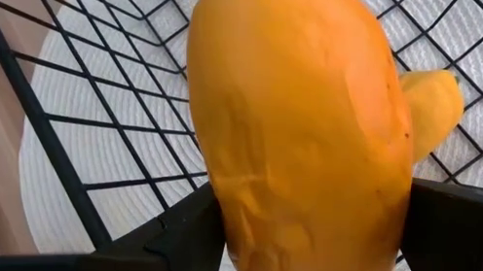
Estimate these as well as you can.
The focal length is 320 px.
jaws-to-orange-yellow mango at pixel (x=299, y=134) translation: 1 centimeter to the left, 3 centimeters up, 3 centimeters back
